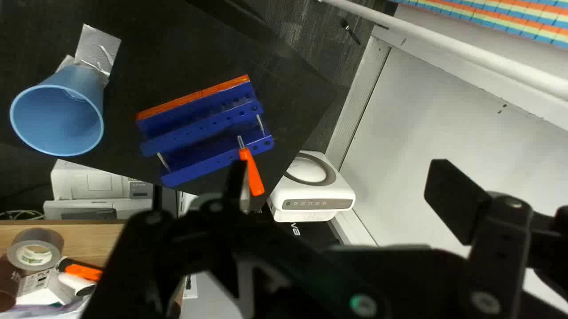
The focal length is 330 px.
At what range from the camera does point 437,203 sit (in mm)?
151

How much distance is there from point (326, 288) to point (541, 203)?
1.333m

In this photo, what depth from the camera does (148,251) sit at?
3.54 inches

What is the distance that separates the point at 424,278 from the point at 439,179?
0.254 feet

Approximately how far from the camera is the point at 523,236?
9.1 cm

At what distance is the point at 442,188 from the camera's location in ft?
0.483

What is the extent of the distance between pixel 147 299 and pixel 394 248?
67 millimetres

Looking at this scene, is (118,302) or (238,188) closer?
(118,302)

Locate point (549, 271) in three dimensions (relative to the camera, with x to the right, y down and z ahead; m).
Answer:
(0.092, 0.039, 0.114)

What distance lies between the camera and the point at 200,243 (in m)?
0.113

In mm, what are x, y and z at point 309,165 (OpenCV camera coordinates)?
(158, 33, 2037)

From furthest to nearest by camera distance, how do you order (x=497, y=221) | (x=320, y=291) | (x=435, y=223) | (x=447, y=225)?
(x=435, y=223)
(x=447, y=225)
(x=497, y=221)
(x=320, y=291)

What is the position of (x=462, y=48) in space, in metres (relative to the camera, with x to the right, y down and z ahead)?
(0.467, -0.296, 0.858)

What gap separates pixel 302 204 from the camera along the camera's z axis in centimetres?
178.8

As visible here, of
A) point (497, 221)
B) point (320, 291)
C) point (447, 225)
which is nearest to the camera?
point (320, 291)

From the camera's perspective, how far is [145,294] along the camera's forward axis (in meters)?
0.076

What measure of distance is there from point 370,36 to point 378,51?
9.6 cm

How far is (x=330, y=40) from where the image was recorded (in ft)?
5.876

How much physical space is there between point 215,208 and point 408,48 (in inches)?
67.55

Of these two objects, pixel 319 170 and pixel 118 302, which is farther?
pixel 319 170

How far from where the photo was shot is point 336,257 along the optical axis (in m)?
0.084

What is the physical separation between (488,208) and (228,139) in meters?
0.454
